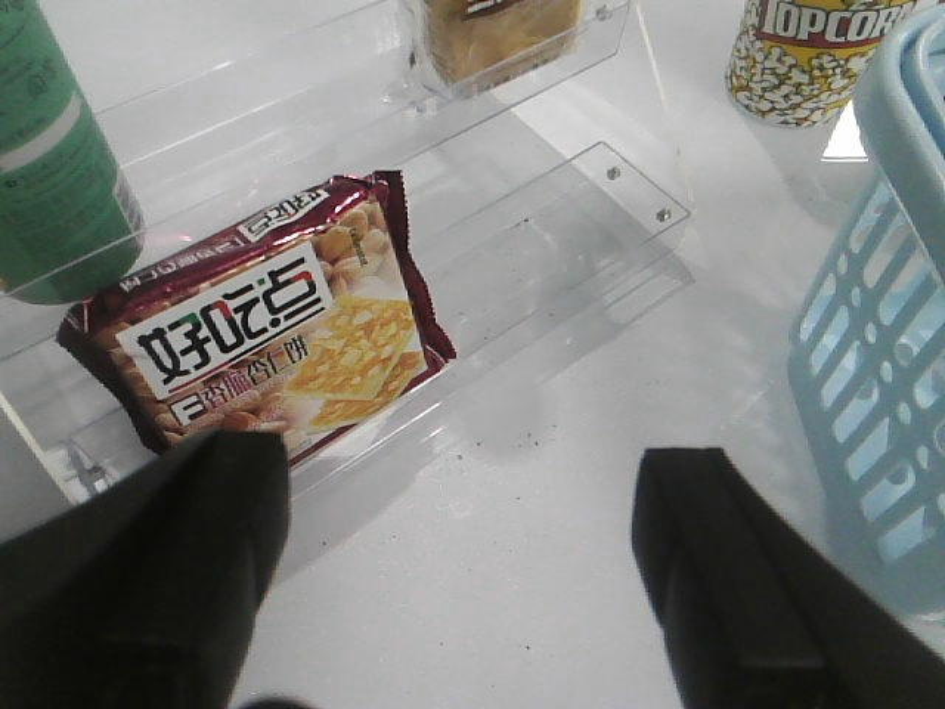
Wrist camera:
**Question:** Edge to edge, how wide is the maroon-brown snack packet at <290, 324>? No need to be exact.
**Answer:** Just about 14 cm.

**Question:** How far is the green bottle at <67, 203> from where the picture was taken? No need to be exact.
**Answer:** Estimated at 26 cm.

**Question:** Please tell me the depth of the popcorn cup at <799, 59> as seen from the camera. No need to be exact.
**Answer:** I'd say 48 cm.

